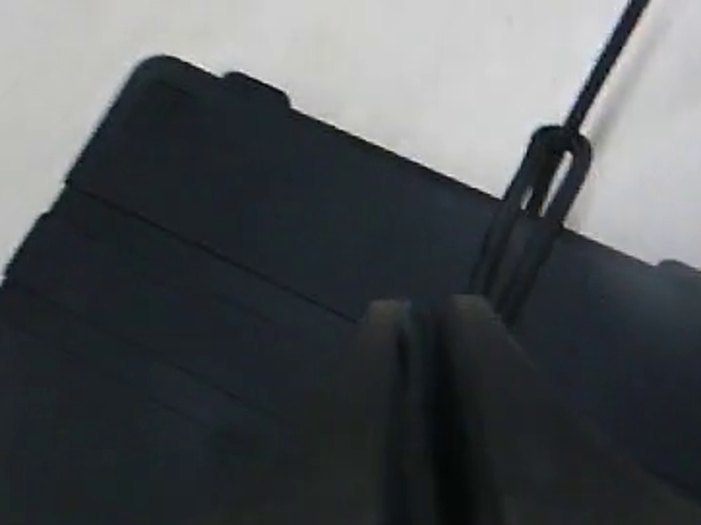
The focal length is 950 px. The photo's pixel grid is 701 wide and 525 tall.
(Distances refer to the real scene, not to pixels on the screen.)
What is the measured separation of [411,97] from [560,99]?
6.2 cm

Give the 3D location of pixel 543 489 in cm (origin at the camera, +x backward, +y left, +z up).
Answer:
(-7.4, -1.5, -1.7)

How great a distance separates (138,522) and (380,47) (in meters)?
0.207

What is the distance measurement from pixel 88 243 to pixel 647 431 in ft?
0.657

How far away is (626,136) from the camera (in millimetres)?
377

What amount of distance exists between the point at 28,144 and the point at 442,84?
17.9 centimetres

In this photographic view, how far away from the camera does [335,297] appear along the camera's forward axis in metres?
0.327

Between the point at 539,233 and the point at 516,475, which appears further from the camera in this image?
the point at 539,233

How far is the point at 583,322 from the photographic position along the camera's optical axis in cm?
31.2

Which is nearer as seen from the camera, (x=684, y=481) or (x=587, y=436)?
(x=587, y=436)

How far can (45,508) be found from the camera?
0.328 m

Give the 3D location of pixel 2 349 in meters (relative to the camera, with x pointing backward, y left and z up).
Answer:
(-0.345, 0.118, -0.029)

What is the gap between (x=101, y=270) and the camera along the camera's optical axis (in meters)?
0.344

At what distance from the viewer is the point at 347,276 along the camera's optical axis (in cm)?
32.9

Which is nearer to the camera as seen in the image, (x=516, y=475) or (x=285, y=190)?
(x=516, y=475)

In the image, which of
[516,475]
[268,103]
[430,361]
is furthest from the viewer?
[268,103]

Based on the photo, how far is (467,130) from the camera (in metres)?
0.386

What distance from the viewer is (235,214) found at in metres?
0.341

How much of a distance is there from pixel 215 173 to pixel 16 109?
12.8 cm

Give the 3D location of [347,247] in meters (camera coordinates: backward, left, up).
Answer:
(-0.332, 0.001, 0.005)

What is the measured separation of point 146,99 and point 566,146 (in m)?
0.157

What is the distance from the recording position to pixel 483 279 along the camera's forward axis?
0.320m

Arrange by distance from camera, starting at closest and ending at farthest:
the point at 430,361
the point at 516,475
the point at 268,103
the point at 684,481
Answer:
the point at 516,475 → the point at 430,361 → the point at 684,481 → the point at 268,103
